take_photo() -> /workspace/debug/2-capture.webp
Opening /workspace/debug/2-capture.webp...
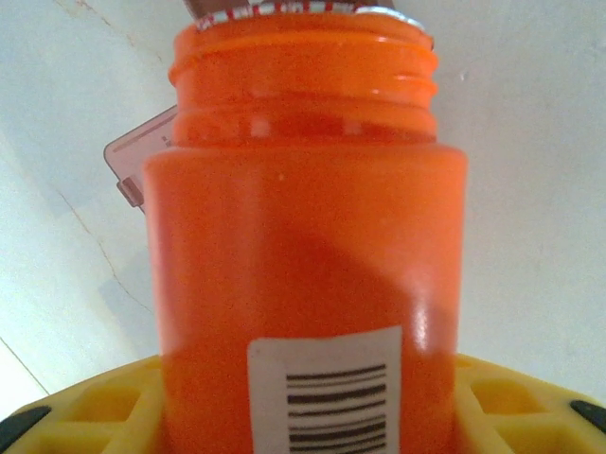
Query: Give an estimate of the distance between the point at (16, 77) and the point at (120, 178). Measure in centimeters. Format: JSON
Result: {"answer_cm": 10.8}
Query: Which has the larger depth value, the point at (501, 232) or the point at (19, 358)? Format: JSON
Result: {"answer": "point at (19, 358)"}
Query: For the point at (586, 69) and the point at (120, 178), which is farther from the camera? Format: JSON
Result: {"answer": "point at (120, 178)"}
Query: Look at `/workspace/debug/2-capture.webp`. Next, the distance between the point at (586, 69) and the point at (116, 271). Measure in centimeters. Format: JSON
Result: {"answer_cm": 22.8}
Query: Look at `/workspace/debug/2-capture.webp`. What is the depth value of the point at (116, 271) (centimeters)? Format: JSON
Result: {"answer_cm": 21.8}
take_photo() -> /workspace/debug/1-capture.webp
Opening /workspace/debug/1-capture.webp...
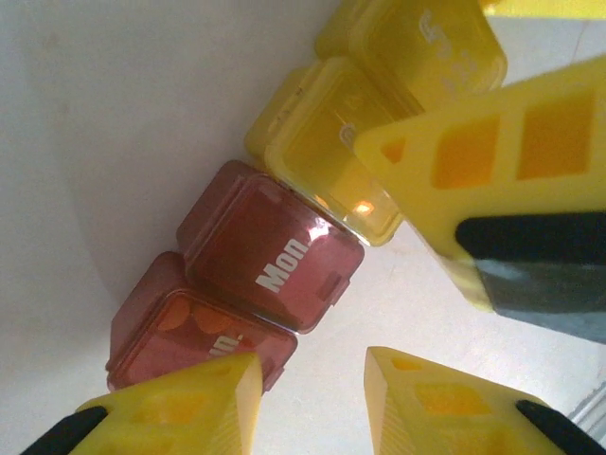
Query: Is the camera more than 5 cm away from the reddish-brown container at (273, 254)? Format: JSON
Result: {"answer": true}
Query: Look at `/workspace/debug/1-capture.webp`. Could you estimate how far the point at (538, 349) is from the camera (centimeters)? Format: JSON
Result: {"answer_cm": 20.8}
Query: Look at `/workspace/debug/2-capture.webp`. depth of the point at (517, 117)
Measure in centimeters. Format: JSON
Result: {"answer_cm": 8.8}
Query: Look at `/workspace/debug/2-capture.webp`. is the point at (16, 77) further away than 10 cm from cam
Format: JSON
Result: {"answer": true}
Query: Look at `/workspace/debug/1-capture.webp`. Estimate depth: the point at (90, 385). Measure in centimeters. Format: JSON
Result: {"answer_cm": 10.0}
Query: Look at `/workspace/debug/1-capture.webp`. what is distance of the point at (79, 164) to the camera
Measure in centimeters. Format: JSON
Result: {"answer_cm": 8.0}
